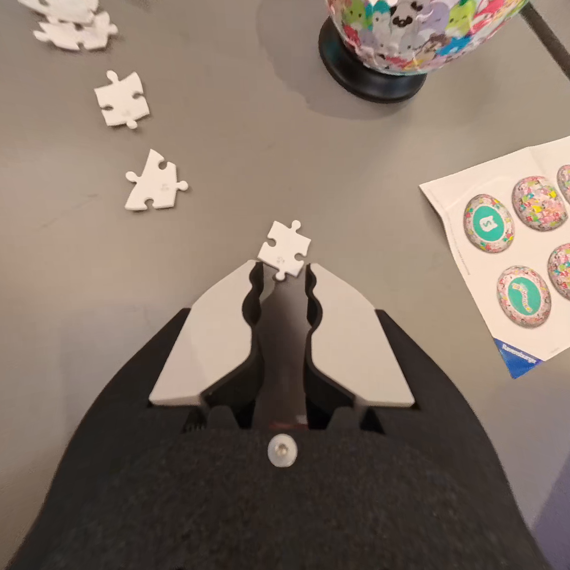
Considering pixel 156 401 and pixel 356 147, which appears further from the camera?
pixel 356 147

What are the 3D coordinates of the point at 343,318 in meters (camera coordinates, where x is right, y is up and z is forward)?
(0.022, -0.012, 0.089)

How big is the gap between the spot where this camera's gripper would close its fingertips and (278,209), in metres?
0.04

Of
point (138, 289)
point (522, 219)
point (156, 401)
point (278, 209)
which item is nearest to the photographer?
point (156, 401)

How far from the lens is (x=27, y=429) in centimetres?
11.5

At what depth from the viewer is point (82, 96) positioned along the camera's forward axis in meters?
0.15

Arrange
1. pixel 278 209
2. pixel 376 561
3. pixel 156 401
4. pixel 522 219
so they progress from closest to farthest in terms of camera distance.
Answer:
pixel 376 561, pixel 156 401, pixel 278 209, pixel 522 219

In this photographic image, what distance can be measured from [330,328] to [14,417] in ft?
0.52

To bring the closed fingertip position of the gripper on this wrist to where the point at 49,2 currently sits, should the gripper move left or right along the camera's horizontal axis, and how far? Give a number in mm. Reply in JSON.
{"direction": "left", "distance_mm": 150}

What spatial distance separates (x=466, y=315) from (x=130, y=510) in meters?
0.20

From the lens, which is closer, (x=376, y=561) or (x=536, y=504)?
(x=376, y=561)

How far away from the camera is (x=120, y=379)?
0.07 m

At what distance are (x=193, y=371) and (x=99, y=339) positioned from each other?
0.305 ft

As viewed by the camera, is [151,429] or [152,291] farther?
[152,291]

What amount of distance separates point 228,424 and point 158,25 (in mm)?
250

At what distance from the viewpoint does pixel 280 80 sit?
0.571ft

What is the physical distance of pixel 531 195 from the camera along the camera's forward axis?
18.9 cm

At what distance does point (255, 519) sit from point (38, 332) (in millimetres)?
148

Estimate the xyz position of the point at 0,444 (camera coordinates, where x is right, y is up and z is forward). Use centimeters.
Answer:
(-13.4, -7.5, 11.2)

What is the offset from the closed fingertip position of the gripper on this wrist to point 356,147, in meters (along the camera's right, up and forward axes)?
(0.053, 0.090, 0.031)

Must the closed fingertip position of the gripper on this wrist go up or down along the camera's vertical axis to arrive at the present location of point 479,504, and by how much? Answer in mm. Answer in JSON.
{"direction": "down", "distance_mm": 52}

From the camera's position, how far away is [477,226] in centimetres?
17.8

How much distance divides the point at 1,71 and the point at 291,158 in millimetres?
180

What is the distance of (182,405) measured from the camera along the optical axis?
0.06 meters

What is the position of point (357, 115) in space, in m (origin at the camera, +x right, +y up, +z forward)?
(0.055, 0.127, 0.179)

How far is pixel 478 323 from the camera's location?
164 millimetres

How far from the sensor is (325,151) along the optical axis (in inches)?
6.67
